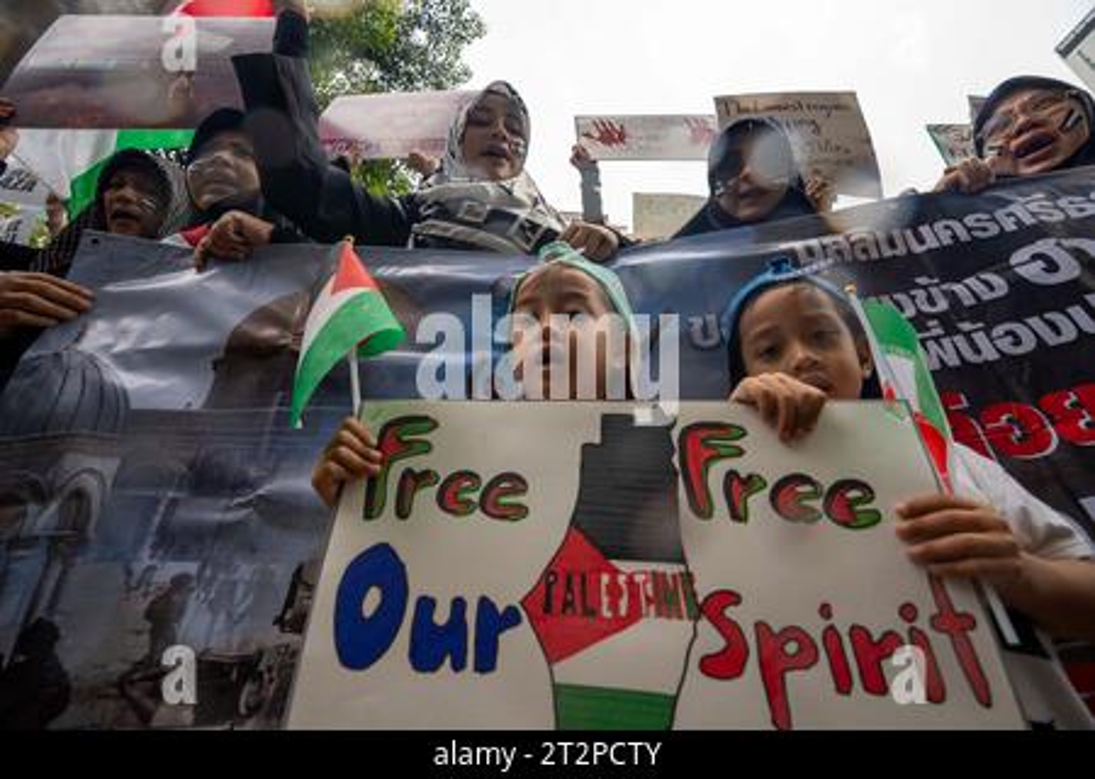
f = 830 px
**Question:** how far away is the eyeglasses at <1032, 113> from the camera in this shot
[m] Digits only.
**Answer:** 1.055

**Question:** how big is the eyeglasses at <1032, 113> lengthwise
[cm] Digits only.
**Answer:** 13.0

